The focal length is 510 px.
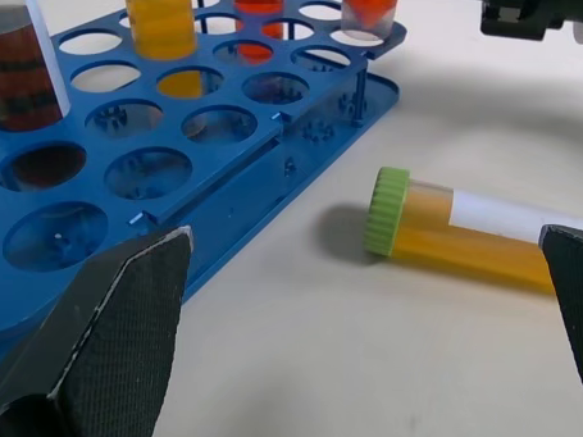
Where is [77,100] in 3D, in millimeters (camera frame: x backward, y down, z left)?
(-206, -47, 86)

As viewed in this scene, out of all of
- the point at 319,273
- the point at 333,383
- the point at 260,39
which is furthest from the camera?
the point at 260,39

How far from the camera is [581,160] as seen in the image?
0.252 metres

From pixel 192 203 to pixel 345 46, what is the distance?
0.405ft

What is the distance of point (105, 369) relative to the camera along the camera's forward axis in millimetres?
67

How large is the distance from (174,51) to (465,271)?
6.31 inches

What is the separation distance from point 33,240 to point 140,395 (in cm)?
11.2

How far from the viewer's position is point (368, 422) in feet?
0.506

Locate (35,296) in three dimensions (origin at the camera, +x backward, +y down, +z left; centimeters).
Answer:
(-13.4, 2.0, 6.6)

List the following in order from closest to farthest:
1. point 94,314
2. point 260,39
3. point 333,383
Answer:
point 94,314 < point 333,383 < point 260,39

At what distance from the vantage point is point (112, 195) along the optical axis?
165mm

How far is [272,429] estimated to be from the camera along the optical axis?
15.2 centimetres

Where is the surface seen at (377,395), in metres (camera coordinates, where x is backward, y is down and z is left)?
(-0.161, 0.056, -0.027)

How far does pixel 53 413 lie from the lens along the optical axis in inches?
2.27

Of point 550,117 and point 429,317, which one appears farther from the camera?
point 550,117

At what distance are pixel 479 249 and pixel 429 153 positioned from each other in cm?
8.3

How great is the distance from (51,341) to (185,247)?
38 millimetres

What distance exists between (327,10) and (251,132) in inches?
6.08

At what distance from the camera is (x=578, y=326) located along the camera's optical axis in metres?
0.087

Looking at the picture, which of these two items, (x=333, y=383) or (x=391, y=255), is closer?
(x=333, y=383)

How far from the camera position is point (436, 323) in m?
0.181

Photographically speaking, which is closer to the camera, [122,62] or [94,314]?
[94,314]

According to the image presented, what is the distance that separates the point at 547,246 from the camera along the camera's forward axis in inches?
3.81
